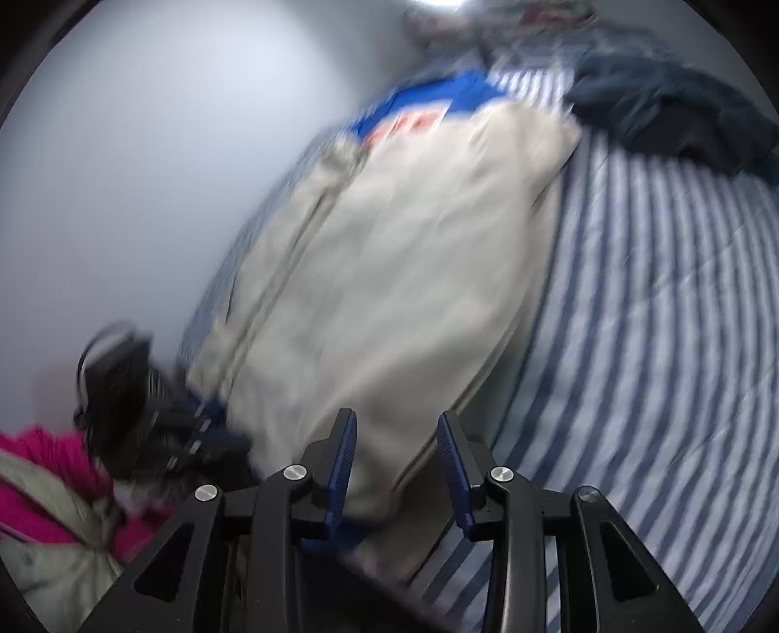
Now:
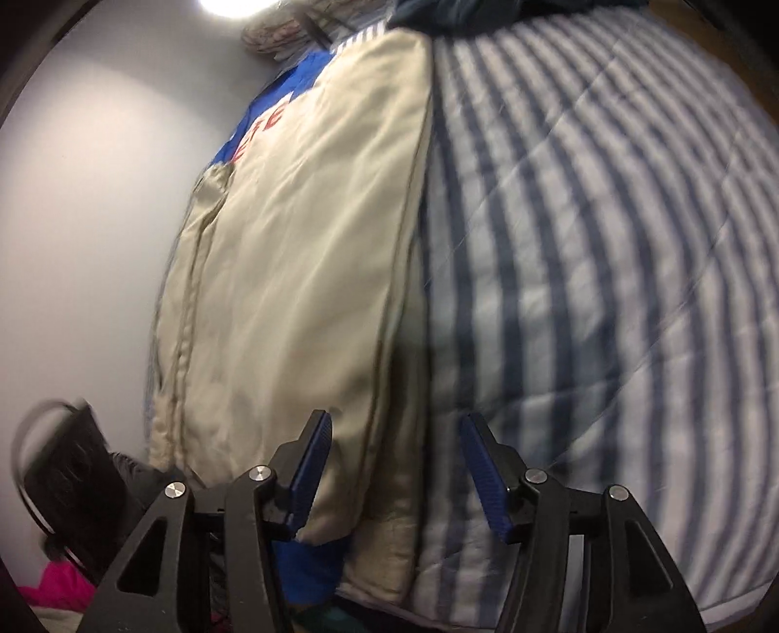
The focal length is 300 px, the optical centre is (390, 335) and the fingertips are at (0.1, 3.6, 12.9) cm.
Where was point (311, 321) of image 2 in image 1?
[421, 354]
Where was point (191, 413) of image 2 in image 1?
[256, 362]
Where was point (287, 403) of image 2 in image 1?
[371, 406]
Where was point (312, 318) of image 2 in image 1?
[423, 352]
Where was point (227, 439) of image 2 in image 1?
[296, 409]
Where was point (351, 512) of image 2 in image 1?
[390, 503]
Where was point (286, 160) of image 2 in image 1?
[429, 183]
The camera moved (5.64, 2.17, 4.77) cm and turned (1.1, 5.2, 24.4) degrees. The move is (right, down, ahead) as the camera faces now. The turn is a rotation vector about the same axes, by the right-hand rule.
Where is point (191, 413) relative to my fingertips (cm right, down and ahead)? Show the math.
Same point in image 1: (256, 362)
Lens distortion: too large to triangulate
Estimated depth ≈ 26.2 cm
Right of the camera ≈ -21.4 cm
Down from the camera ≈ 8.3 cm
Offset = (right, down, depth) - fingertips = (-21.4, 8.3, 26.2) - (0.1, 3.6, 12.9) = (-21.5, 4.7, 13.3) cm
Between the fingers? no
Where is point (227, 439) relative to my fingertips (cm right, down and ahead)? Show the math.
Same point in image 1: (296, 409)
Lens distortion: too large to triangulate
Estimated depth ≈ 20.9 cm
Right of the camera ≈ -13.4 cm
Down from the camera ≈ 8.5 cm
Offset = (right, down, depth) - fingertips = (-13.4, 8.5, 20.9) - (0.1, 3.6, 12.9) = (-13.5, 4.9, 8.0) cm
Between the fingers? no
